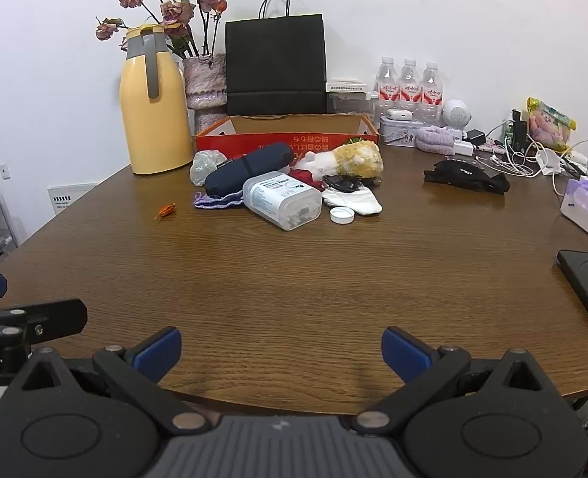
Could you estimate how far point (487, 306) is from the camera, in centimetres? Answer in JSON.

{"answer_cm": 24.4}

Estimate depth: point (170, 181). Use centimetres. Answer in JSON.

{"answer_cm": 53.2}

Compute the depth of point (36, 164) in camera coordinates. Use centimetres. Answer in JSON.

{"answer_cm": 101.8}

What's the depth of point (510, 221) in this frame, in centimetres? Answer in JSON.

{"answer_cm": 38.2}

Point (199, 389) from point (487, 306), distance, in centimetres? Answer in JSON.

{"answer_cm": 25.1}

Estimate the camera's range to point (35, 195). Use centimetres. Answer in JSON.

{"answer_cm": 110.5}

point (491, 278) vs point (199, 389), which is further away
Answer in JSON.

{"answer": "point (491, 278)"}

